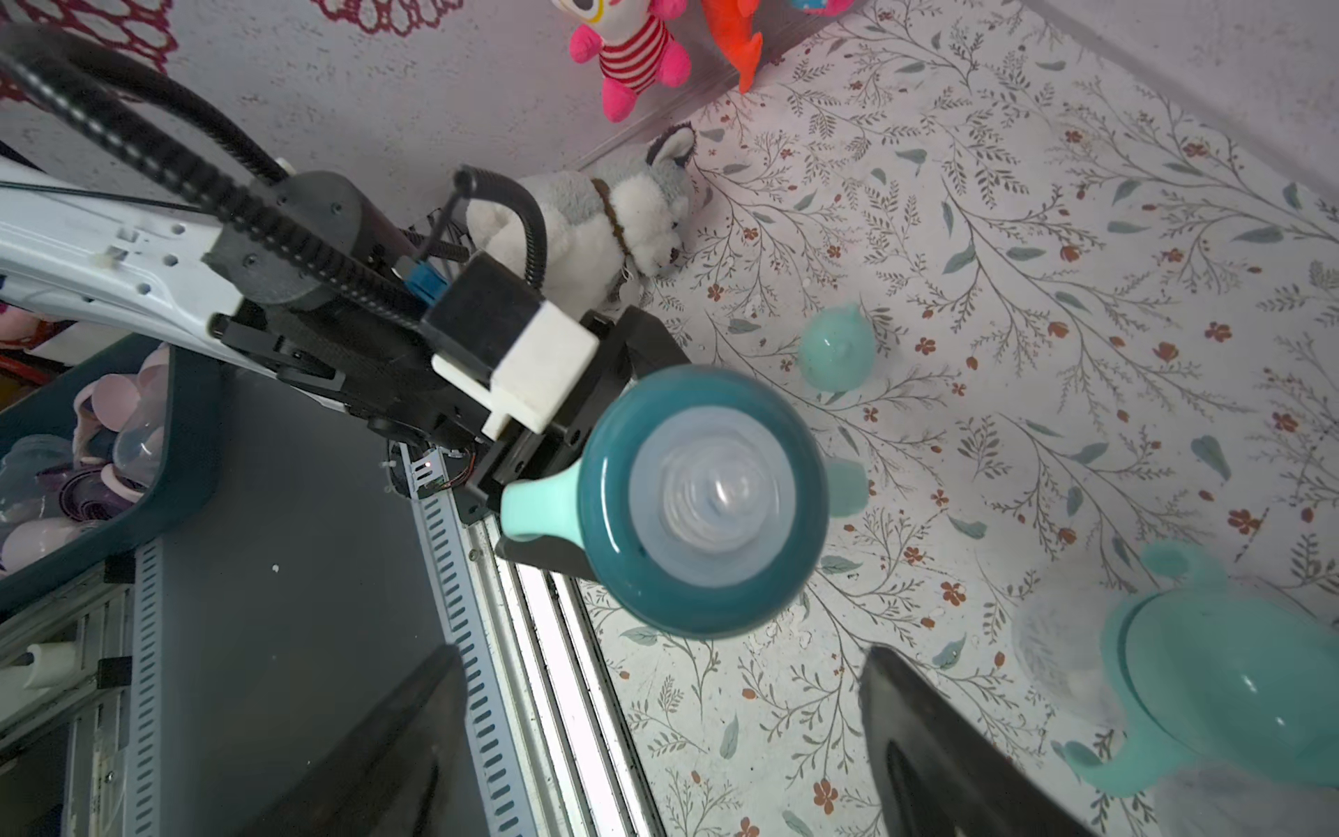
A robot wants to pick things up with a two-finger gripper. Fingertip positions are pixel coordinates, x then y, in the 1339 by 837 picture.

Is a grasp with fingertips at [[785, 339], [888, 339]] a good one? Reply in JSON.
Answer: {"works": true}

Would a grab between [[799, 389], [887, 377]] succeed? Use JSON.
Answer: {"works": false, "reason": "slips"}

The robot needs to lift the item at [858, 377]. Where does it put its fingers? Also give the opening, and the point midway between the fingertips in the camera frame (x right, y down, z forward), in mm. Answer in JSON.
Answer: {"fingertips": [[789, 345], [886, 362]], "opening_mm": 84, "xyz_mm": [156, -48, 423]}

